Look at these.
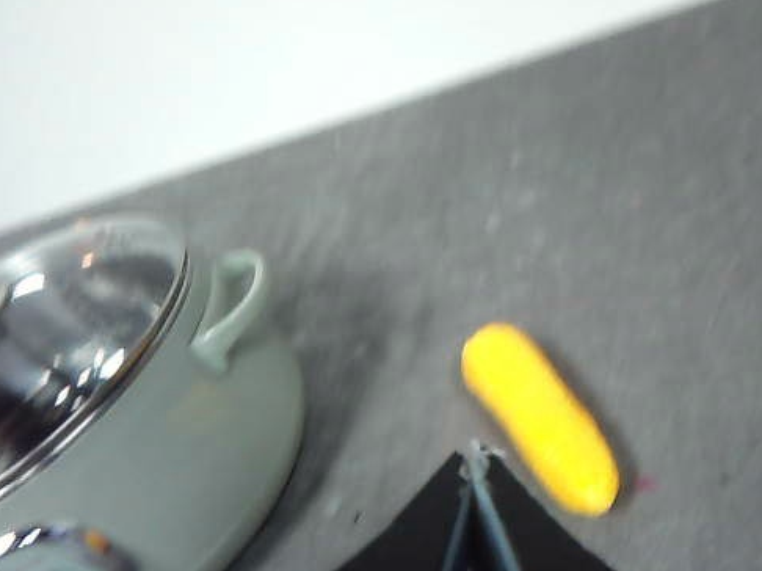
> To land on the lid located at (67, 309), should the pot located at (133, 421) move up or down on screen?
up
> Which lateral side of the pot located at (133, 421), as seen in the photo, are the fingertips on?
right
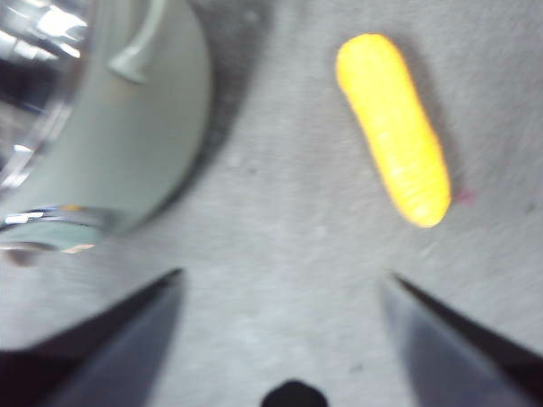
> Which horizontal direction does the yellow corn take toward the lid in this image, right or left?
left
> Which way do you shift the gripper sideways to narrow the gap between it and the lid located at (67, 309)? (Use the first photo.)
left
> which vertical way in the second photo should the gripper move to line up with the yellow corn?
up
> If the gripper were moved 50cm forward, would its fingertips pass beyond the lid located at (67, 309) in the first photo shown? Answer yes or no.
yes
